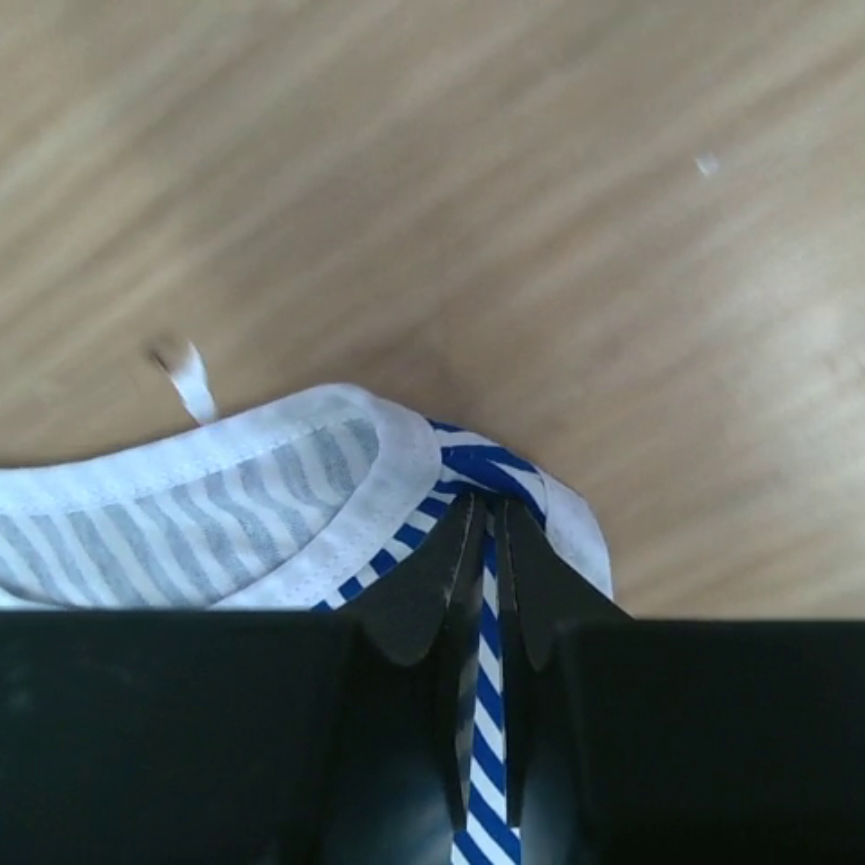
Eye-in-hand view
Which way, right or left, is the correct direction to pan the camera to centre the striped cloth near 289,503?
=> Left.
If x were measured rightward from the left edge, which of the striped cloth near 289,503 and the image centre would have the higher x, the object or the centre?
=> The centre.
